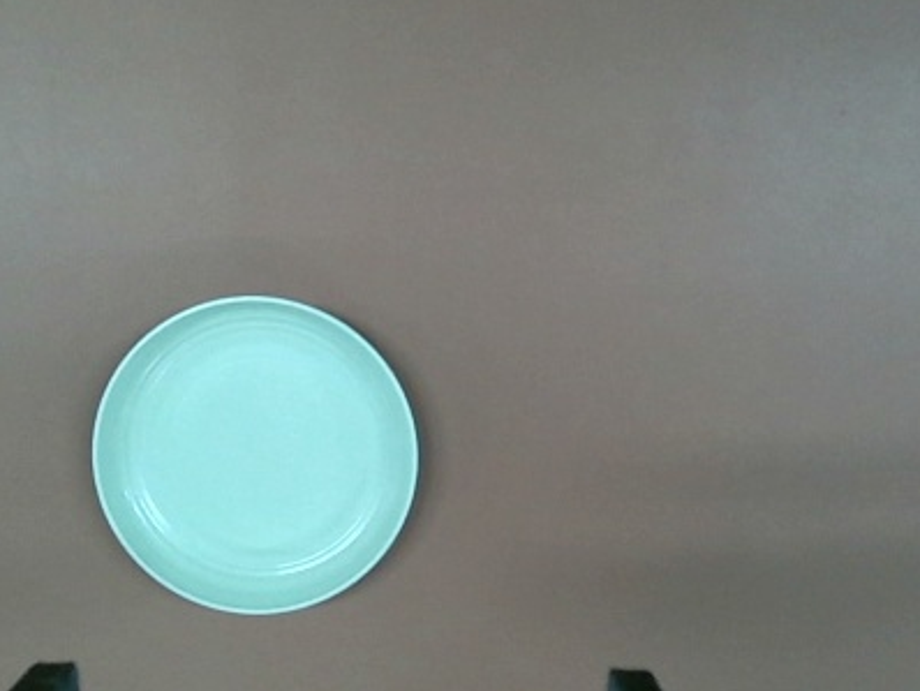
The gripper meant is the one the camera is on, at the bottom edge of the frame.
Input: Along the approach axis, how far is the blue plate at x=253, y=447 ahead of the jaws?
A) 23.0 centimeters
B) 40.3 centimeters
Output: B) 40.3 centimeters
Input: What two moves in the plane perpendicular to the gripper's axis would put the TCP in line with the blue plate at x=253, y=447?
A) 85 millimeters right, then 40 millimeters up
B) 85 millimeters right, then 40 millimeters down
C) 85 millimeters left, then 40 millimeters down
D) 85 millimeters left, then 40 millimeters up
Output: C) 85 millimeters left, then 40 millimeters down
